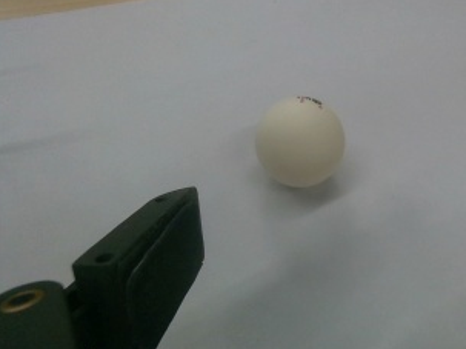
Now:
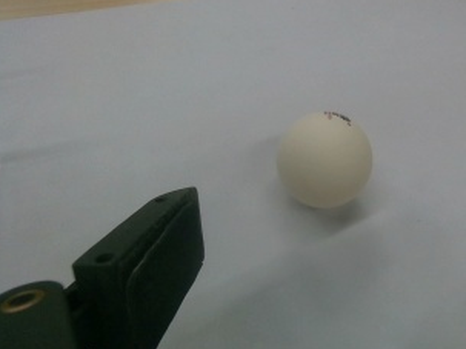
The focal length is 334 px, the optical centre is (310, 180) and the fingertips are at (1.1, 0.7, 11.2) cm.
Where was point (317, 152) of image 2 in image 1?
[291, 136]
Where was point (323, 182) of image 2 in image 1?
[299, 164]
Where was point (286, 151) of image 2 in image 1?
[263, 135]
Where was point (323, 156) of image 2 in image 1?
[297, 138]
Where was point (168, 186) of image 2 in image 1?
[162, 180]
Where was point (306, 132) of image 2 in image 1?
[281, 117]
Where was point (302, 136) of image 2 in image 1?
[277, 120]
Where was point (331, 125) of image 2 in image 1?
[304, 108]
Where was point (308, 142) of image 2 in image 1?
[282, 126]
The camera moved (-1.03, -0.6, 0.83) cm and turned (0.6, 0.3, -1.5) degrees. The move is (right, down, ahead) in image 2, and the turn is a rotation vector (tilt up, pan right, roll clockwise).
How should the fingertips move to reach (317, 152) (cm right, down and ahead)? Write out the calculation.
Match in image 1: (291, 136)
Lens distortion: small
Corrected for the turn = (291, 136) rotated by (-0.6, -0.3, 1.5) degrees = (290, 139)
Disparity in x = 290 − 317 = -27 px
Pixels from centre = 290 − 310 = -20 px
Depth = (focal length × move right − pixels from centre × move ahead) / disparity = (334 × (-1.03) − (-20) × 0.83) / (-27) = (-344.02 − (-16.6)) / (-27) = -327.42 / (-27) = 12.1 cm
Right of the camera = (x − centre x) × depth / focal length = (317 − 310) × 12.1 / 334 = 0.3 cm
Down from the camera = (y − centre y) × depth / focal length = (152 − 180) × 12.1 / 334 = -1.0 cm
From the fingertips = (right, down, depth) − fingertips = (0.3, -1.0, 12.1) − (1.1, 0.7, 11.2) = (-0.8, -1.7, 0.9) cm
Between the fingers? maybe
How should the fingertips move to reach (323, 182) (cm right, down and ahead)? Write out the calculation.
Match in image 1: (299, 164)
Lens distortion: small
Corrected for the turn = (299, 164) rotated by (-0.6, -0.3, 1.5) degrees = (298, 167)
Disparity in x = 298 − 323 = -25 px
Pixels from centre = 298 − 310 = -12 px
Depth = (focal length × move right − pixels from centre × move ahead) / disparity = (334 × (-1.03) − (-12) × 0.83) / (-25) = (-344.02 − (-9.96)) / (-25) = -334.06 / (-25) = 13.4 cm
Right of the camera = (x − centre x) × depth / focal length = (323 − 310) × 13.4 / 334 = 0.5 cm
Down from the camera = (y − centre y) × depth / focal length = (182 − 180) × 13.4 / 334 = 0.1 cm
From the fingertips = (right, down, depth) − fingertips = (0.5, 0.1, 13.4) − (1.1, 0.7, 11.2) = (-0.6, -0.6, 2.2) cm
Between the fingers? no
